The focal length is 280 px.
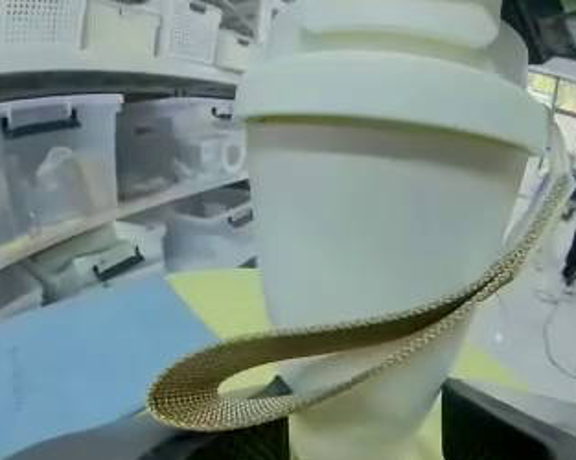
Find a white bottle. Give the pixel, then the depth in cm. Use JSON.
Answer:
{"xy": [381, 240], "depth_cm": 5.3}

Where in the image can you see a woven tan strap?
[368,343]

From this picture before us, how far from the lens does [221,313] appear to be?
0.28 meters

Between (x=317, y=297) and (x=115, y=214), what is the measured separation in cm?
83.4

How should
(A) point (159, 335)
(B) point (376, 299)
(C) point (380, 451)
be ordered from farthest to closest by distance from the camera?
(A) point (159, 335) > (C) point (380, 451) > (B) point (376, 299)

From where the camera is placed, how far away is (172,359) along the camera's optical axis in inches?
8.02

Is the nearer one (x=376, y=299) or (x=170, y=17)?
(x=376, y=299)

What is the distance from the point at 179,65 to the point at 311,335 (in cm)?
107.0

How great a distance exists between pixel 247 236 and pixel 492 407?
132.1 centimetres

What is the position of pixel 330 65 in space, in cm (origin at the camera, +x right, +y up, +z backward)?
(0.8, 3.7, -5.8)

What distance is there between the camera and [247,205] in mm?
1326

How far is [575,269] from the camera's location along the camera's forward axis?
124.6cm

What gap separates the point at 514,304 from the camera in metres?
1.23

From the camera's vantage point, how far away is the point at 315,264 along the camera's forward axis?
6.2cm

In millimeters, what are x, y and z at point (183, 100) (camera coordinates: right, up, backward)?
(-354, 420, -890)

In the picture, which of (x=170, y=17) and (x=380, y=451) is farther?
(x=170, y=17)

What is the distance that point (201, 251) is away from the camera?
3.913 ft

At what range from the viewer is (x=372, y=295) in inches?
2.50

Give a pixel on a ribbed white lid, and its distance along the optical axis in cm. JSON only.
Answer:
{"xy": [396, 8], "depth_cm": 4.7}

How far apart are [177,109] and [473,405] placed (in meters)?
1.03
